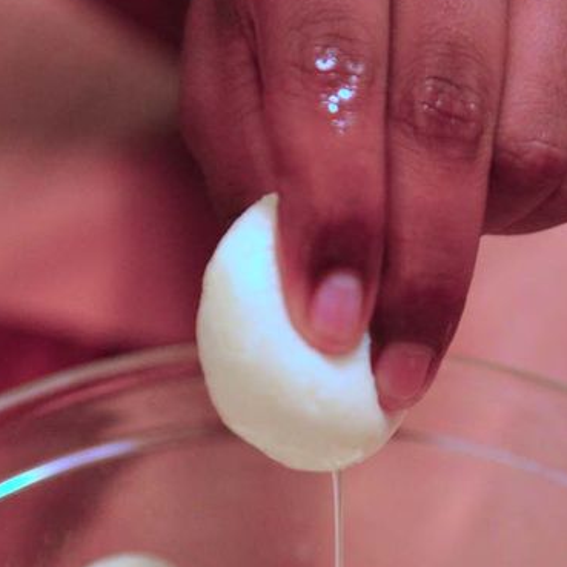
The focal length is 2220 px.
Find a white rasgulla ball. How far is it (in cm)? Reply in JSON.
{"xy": [280, 361], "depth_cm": 34.7}
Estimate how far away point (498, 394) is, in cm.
46.3
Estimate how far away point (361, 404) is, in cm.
35.1
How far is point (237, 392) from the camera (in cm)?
35.7
